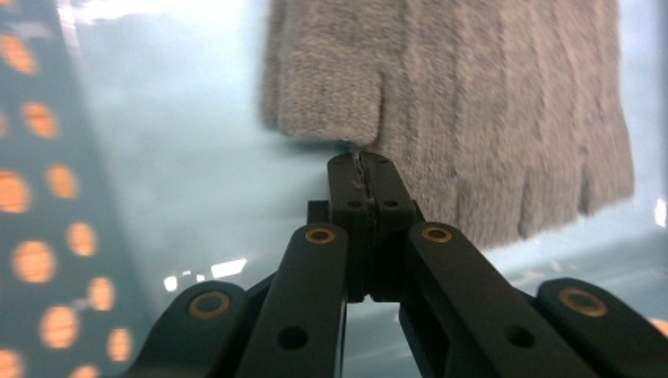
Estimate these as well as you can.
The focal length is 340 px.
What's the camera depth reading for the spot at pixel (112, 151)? 0.104 m.
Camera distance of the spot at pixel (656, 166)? 0.135 m.
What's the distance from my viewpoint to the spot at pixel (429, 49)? 0.111 m.
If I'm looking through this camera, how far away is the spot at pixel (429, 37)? 0.110 m.
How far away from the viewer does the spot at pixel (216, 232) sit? 0.112 m.
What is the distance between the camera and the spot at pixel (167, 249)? 0.111 m.
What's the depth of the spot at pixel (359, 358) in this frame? 0.127 m.
